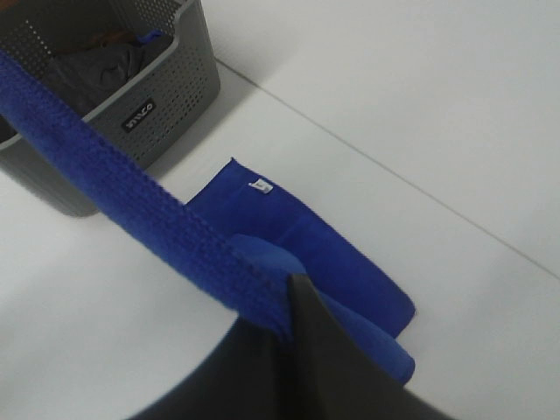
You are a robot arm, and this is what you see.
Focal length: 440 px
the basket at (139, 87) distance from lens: 547 mm
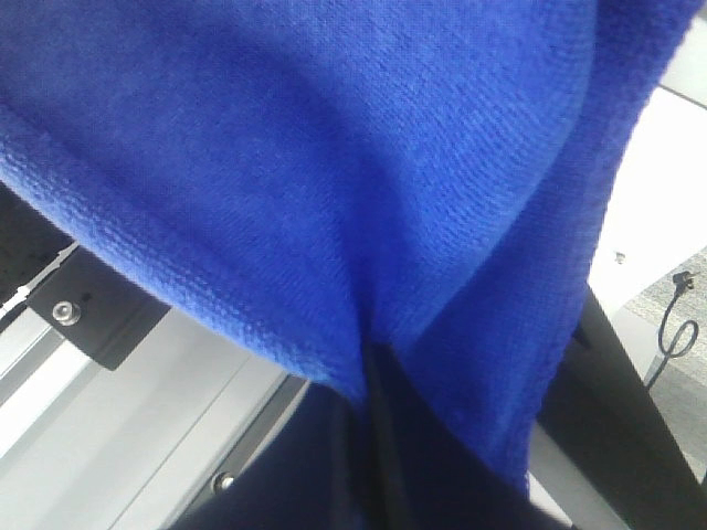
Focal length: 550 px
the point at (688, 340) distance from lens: 1288 mm
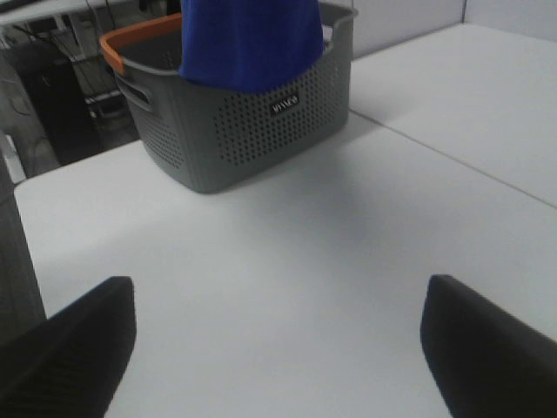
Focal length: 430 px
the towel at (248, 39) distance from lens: 448 mm
